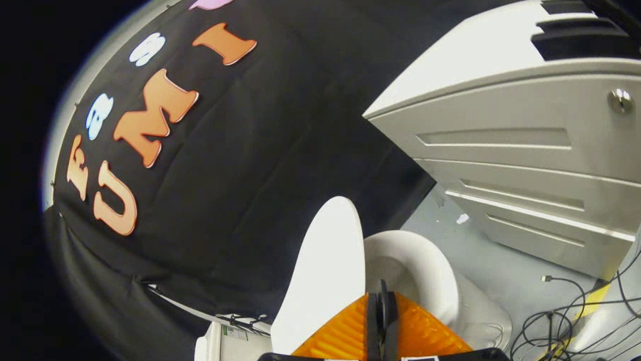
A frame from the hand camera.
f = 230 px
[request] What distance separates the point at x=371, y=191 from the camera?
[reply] Around 132.8 cm.
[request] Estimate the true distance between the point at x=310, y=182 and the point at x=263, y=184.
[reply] Close to 24.6 cm.
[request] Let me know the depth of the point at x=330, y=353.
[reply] It's about 7.2 cm away.
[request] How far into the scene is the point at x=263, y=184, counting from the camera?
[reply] 112.5 cm, roughly.
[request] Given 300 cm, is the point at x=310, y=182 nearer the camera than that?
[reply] yes
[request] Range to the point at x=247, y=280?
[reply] Close to 128.4 cm.
